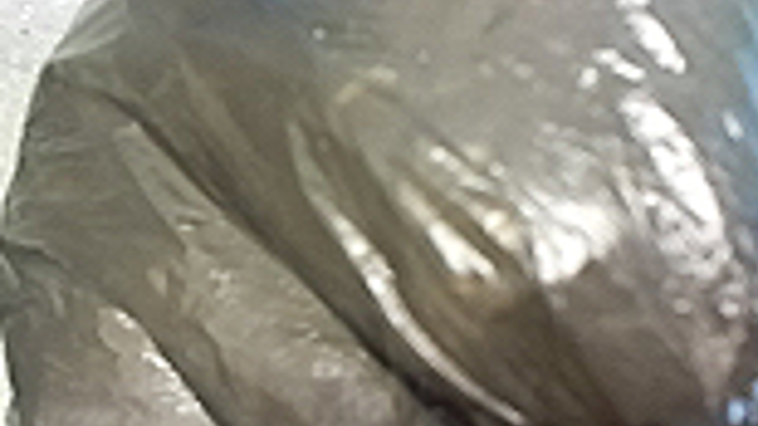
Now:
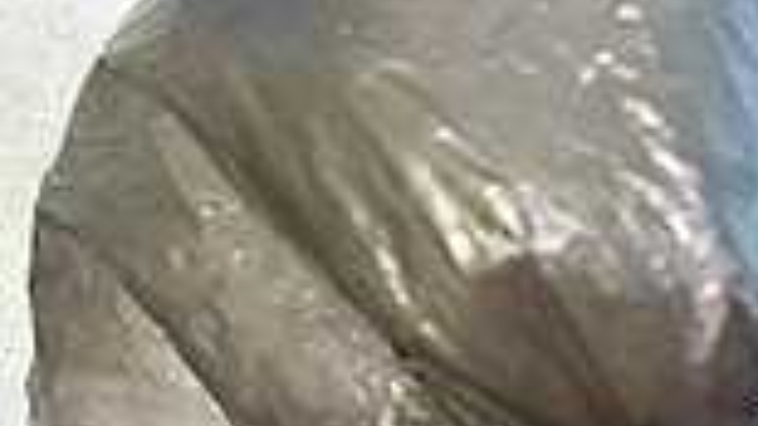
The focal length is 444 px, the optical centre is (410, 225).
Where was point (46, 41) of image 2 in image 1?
out of view
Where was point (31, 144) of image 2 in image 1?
out of view
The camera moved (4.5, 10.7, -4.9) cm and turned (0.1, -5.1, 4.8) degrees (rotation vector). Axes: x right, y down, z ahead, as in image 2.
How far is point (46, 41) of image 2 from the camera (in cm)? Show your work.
In image 1: out of view, so can't triangulate
Estimated depth ≈ 60.2 cm
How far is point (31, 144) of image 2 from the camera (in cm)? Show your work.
In image 1: out of view, so can't triangulate
Estimated depth ≈ 60.7 cm
